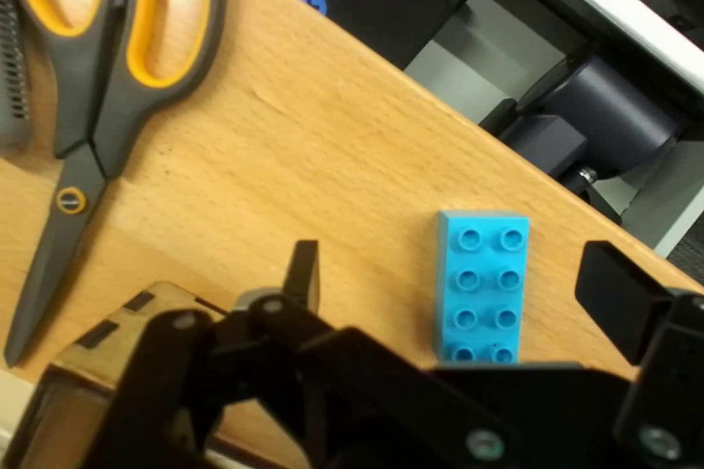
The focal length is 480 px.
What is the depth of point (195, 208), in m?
0.200
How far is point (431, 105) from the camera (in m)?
0.199
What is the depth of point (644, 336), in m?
0.127
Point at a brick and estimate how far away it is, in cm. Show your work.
Position in the image: (485, 287)
Edge pixels: (436, 285), (523, 289)
Apparent size = √((523 - 436)² + (289 - 285)²) = 87 px
Actual size ≈ 3.7 cm
Depth = focal length × actual size / apparent size = 480 × 3.7 / 87 = 20.4 cm
